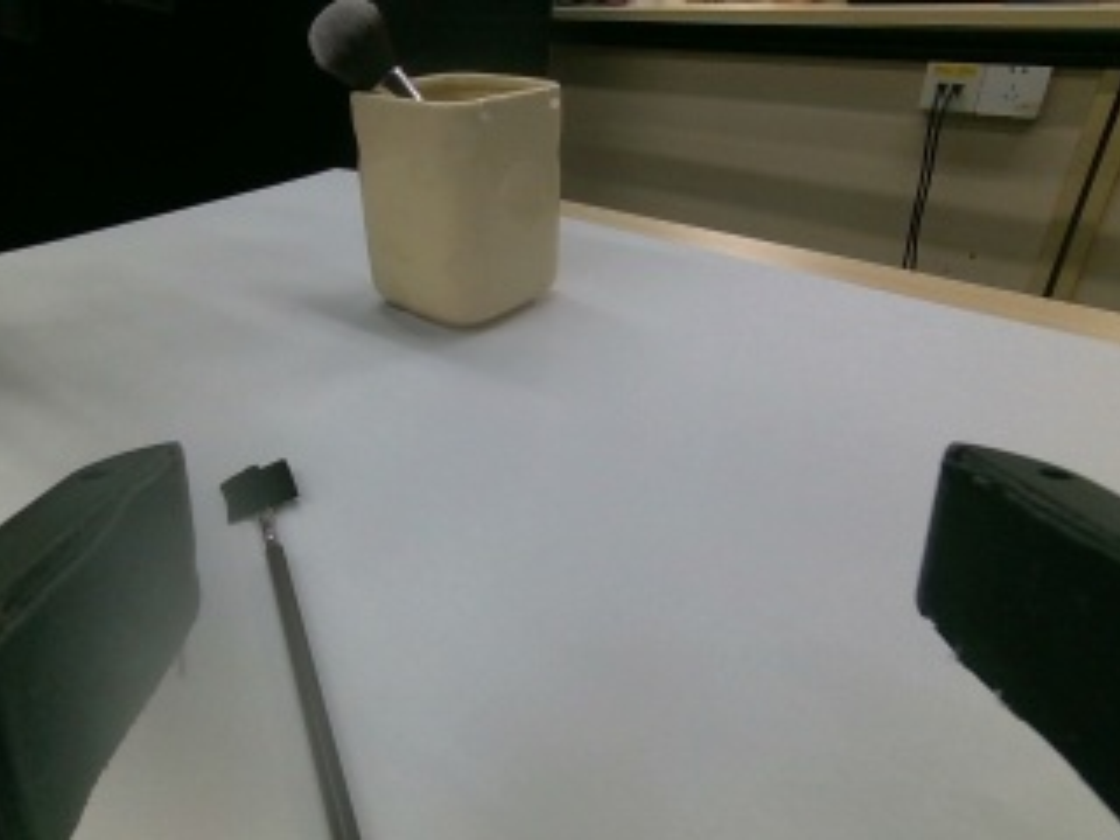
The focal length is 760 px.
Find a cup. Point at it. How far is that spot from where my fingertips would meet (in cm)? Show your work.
Where the fingertips would meet: pixel (548, 463), depth ~ 11.2 cm
Cup: pixel (460, 148), depth ~ 33.1 cm
Ahead = object depth - fingertip depth = 33.1 - 11.2 = 21.9 cm
Right of the fingertips ~ -2.1 cm
Down from the fingertips ~ -12.4 cm
Straight-line distance = sqrt(ahead**2 + right**2 + down**2) = sqrt(21.9**2 + (-2.1)**2 + (-12.4)**2) = 25.3 cm
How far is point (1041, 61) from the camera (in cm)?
86.9
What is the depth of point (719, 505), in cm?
25.5
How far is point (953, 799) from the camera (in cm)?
16.4
